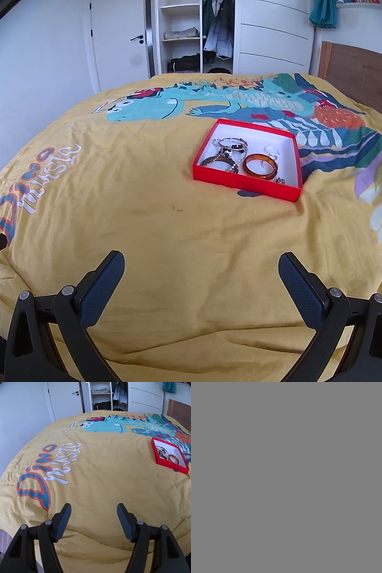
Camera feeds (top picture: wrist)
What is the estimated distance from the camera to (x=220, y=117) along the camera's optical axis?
53.5 cm

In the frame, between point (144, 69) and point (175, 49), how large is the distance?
42.0cm

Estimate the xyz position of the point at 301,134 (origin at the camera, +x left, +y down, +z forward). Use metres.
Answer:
(-0.328, -0.175, 0.452)

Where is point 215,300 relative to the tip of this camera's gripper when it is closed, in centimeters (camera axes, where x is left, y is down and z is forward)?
(-1.9, 8.9, 6.3)

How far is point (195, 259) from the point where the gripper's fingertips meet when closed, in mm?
114

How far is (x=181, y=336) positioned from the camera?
0.16 metres

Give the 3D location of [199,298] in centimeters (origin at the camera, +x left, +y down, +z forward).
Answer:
(-0.8, 13.0, 19.3)

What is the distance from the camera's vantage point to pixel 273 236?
9.54 inches

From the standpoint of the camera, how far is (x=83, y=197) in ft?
1.08

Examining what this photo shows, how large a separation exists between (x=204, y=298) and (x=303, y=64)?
1.92 meters

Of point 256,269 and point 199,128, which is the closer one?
point 256,269

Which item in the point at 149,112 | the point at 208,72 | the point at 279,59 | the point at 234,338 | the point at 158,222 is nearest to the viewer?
the point at 234,338

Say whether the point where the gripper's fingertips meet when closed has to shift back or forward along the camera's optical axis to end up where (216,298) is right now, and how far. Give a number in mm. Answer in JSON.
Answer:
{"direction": "forward", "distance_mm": 64}

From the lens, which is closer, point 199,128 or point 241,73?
point 199,128

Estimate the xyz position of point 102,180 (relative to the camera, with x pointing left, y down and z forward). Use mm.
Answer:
(195, -25, 366)

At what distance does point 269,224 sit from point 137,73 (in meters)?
2.23

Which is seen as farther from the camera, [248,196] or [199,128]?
[199,128]

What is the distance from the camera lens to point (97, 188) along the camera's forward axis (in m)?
0.35

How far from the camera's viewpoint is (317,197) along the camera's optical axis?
0.915 feet

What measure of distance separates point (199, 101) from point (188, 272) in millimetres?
647

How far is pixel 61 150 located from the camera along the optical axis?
48.2 centimetres

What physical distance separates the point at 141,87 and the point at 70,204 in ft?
3.04

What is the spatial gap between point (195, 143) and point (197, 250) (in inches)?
10.87

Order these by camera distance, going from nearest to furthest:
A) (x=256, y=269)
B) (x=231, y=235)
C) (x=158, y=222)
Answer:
(x=256, y=269) < (x=231, y=235) < (x=158, y=222)

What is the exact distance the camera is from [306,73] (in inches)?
46.75

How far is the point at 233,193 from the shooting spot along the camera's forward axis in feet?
1.01

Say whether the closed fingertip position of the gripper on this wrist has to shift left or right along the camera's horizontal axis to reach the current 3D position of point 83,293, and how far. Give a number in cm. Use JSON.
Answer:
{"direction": "left", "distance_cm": 5.6}
